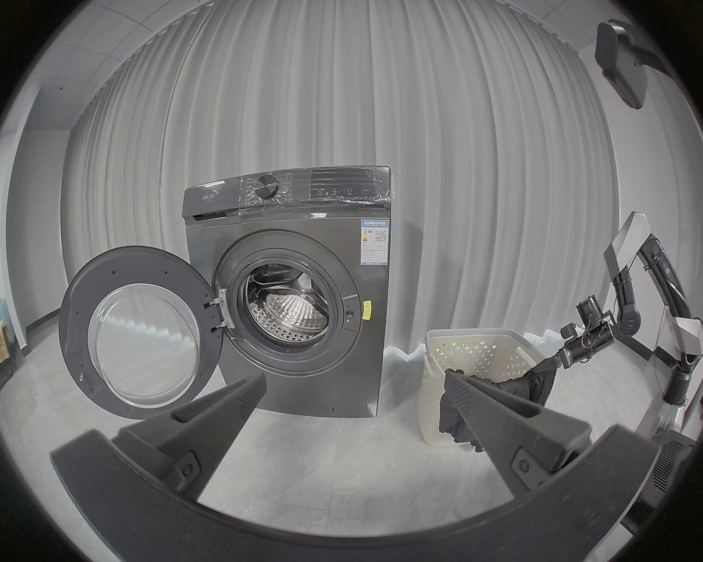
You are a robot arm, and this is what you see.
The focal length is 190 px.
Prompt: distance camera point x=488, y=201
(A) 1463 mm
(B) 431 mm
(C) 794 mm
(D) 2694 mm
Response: (C)

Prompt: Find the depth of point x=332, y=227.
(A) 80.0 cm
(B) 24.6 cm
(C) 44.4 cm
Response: (C)

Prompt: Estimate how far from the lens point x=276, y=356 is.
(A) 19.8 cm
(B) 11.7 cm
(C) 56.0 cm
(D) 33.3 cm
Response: (C)

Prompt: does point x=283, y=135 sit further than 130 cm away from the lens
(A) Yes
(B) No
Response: (B)

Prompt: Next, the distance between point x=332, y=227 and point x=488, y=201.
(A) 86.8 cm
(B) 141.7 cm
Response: (A)

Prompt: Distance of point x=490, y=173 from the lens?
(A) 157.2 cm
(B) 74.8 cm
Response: (B)

